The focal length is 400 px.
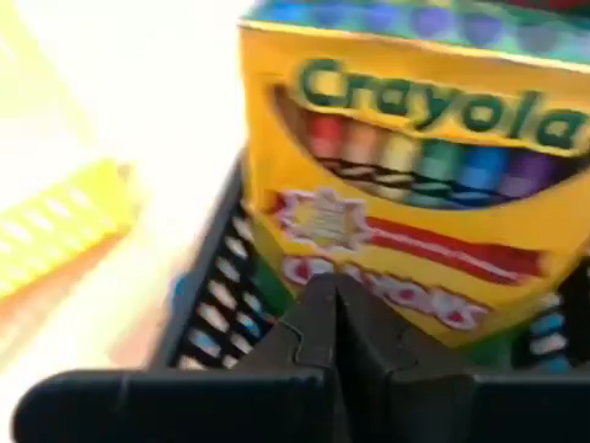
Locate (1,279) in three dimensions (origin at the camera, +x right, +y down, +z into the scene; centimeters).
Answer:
(-10.8, 2.1, 14.5)

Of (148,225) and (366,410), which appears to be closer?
(366,410)

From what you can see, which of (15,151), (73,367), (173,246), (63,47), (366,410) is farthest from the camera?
(63,47)

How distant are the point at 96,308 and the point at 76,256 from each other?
0.081ft

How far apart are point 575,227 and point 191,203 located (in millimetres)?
139

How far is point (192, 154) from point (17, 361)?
0.11 m

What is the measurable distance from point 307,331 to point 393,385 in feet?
0.06

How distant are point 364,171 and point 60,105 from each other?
0.609ft

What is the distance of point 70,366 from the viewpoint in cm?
14.1

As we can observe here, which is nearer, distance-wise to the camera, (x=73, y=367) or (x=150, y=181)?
(x=73, y=367)

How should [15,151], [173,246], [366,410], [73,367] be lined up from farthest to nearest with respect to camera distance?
[15,151] → [173,246] → [73,367] → [366,410]

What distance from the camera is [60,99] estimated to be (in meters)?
0.20

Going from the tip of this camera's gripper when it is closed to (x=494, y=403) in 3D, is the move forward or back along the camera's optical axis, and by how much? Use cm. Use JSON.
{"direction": "back", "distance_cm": 7.4}

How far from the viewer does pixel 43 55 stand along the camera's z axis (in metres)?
0.22

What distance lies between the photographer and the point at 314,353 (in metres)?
0.06

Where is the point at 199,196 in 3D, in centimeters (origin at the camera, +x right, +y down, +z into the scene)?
(-4.2, -1.1, 17.4)

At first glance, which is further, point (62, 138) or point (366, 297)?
point (62, 138)

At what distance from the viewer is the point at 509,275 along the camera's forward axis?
89 mm

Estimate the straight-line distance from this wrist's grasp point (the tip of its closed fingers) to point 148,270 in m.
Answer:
0.09

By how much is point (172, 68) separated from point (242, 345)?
0.16 metres

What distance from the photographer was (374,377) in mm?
65

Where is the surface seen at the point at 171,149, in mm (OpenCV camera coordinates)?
(-58, -34, 187)

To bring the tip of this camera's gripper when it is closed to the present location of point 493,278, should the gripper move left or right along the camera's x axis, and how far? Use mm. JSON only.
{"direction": "right", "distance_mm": 35}

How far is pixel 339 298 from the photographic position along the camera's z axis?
0.290 feet

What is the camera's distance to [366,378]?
0.227ft

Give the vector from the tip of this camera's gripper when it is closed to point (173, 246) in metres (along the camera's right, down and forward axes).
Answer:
(-0.060, -0.010, 0.053)

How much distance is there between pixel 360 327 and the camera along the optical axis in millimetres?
74
